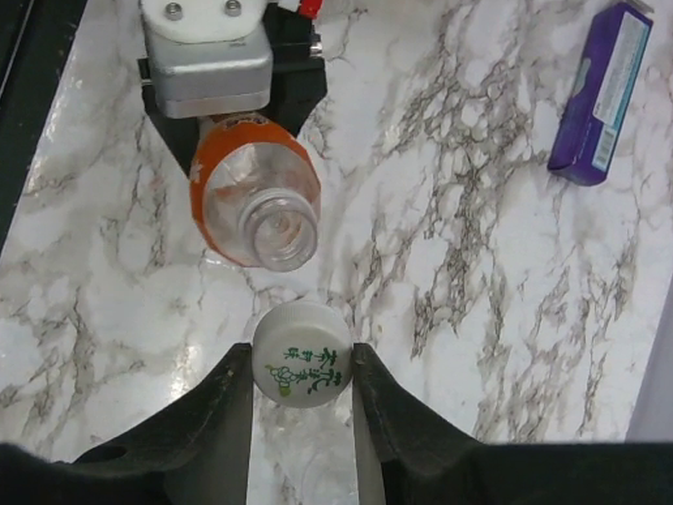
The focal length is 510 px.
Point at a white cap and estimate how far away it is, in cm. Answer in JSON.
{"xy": [301, 349], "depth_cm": 13.9}
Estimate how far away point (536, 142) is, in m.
0.557
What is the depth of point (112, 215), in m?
0.419
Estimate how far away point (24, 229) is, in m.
0.398
